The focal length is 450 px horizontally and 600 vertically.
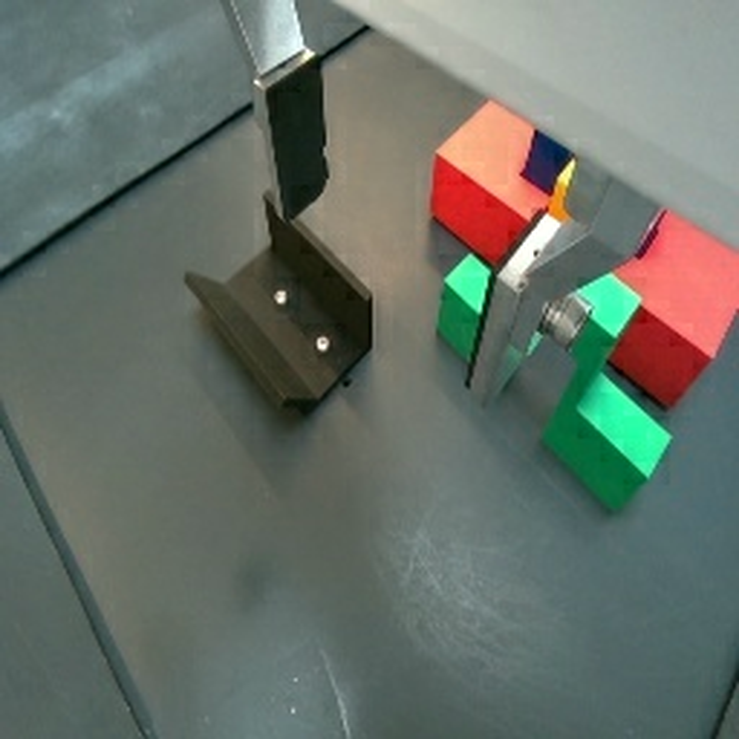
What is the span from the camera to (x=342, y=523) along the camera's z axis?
0.982ft

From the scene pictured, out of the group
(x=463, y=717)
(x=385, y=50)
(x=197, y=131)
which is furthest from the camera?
(x=385, y=50)

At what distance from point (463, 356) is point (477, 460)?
0.07 metres

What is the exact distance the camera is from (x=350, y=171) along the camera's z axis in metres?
0.45

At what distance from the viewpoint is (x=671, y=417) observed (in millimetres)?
332

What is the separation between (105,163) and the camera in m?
0.43

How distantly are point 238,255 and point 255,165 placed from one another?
3.69 inches

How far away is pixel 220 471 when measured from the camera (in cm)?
31.5

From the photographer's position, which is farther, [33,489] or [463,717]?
[33,489]

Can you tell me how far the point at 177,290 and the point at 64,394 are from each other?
105 millimetres

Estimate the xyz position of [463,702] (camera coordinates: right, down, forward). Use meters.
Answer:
(0.058, 0.143, 0.255)

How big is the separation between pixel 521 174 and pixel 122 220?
0.36m

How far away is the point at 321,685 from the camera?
0.26m

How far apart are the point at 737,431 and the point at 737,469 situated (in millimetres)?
25

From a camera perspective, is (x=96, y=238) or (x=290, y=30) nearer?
(x=290, y=30)

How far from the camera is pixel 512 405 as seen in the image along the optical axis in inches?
13.23

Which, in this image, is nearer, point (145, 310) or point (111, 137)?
point (145, 310)

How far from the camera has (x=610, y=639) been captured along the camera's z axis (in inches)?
10.56

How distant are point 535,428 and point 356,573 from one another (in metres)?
0.15

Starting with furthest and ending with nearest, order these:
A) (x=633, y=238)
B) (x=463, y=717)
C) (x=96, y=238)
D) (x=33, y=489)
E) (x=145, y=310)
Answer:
(x=96, y=238)
(x=145, y=310)
(x=33, y=489)
(x=463, y=717)
(x=633, y=238)

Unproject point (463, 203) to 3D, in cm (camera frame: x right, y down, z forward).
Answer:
(8.7, -10.6, 38.2)

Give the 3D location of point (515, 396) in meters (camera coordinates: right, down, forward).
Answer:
(0.116, 0.016, 0.339)

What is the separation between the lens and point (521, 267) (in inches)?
4.26
